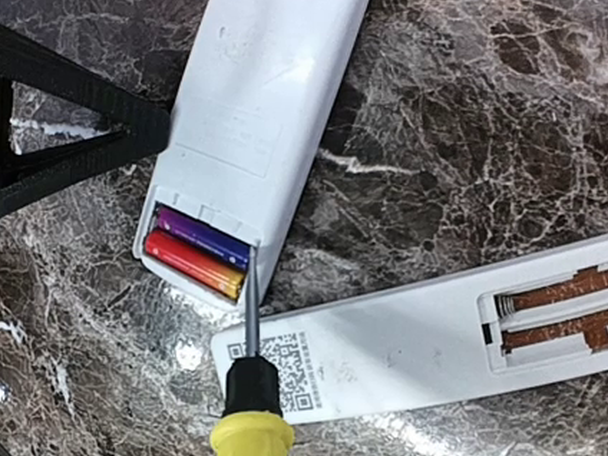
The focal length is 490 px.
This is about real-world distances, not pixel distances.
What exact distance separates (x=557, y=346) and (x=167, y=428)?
0.157 m

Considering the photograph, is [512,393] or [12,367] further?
[12,367]

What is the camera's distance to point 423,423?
0.155 metres

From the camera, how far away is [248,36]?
15.4cm

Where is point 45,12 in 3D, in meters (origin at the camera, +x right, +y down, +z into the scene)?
(-0.131, -0.116, 0.216)

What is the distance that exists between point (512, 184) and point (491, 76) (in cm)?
3.5

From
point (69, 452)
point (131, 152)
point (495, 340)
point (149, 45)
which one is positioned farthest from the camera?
point (69, 452)

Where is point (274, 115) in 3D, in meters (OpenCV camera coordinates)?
(-0.009, -0.035, 0.152)

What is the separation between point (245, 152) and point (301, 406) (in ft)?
0.271

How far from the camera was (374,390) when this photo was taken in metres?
0.139

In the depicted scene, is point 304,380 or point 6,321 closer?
point 304,380

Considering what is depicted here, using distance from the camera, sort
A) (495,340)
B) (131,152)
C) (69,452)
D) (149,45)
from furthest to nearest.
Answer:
(69,452) > (149,45) > (131,152) > (495,340)

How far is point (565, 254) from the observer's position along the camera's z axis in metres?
0.119

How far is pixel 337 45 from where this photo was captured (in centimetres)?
14.5

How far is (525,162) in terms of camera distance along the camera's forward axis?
14.2 centimetres

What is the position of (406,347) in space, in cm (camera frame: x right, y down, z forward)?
(3.0, 3.4, 13.6)

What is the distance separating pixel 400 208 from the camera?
0.157 meters

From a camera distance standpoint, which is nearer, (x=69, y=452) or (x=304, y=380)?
(x=304, y=380)

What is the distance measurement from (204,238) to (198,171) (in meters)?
0.023

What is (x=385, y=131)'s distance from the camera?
0.158 m

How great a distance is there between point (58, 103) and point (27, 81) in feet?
0.309

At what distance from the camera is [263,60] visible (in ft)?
0.499

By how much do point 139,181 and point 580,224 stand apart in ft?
0.538
